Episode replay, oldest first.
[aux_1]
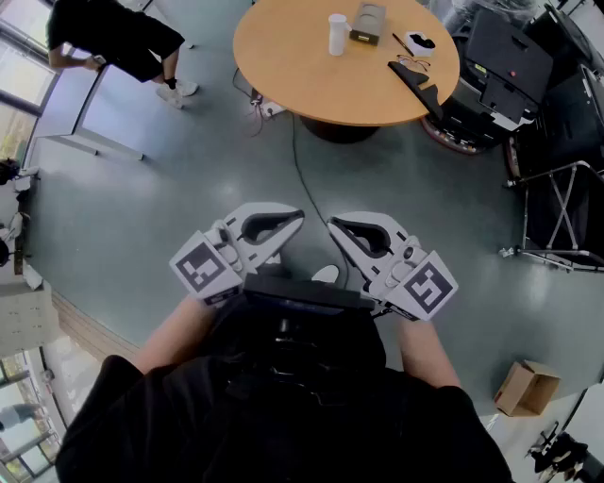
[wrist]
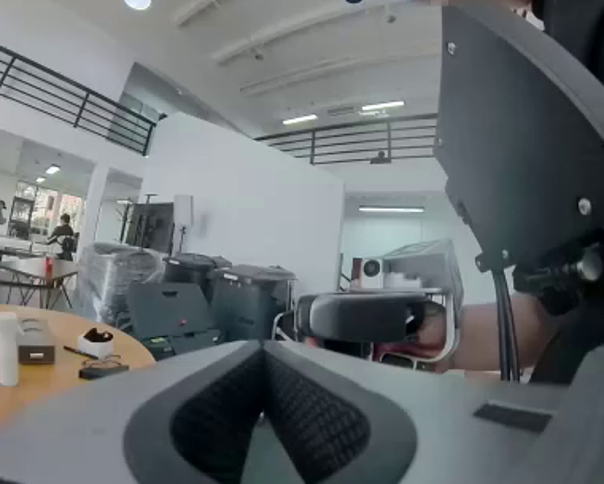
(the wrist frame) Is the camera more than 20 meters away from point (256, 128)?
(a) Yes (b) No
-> (b)
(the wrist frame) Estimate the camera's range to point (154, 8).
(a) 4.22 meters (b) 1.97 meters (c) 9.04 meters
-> (a)
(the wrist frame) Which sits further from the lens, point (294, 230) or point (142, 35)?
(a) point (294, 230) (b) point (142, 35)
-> (b)
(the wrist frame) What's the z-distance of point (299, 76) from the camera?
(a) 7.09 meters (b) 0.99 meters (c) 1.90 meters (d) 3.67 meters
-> (a)
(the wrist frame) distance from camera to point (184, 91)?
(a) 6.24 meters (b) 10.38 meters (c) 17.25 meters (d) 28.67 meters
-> (a)
